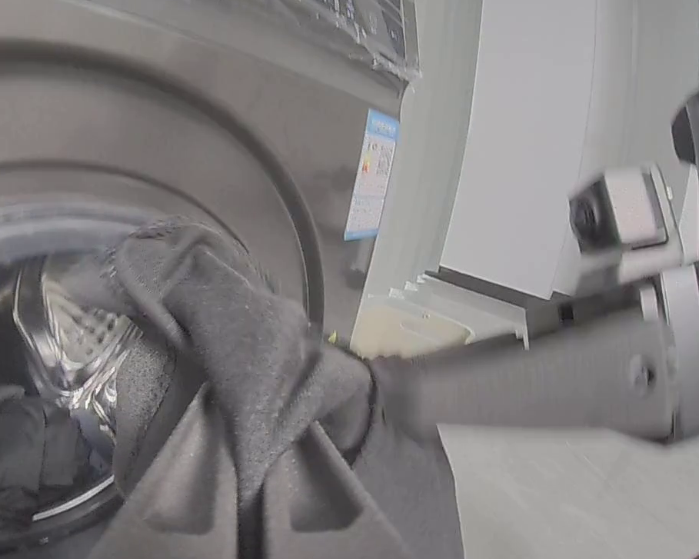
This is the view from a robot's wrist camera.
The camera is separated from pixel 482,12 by 227.7 cm.
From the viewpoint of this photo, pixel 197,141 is 19.9 cm away.
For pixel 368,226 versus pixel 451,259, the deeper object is pixel 451,259.
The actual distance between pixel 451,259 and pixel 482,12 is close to 164.3 cm.
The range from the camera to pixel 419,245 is 231.2 cm.
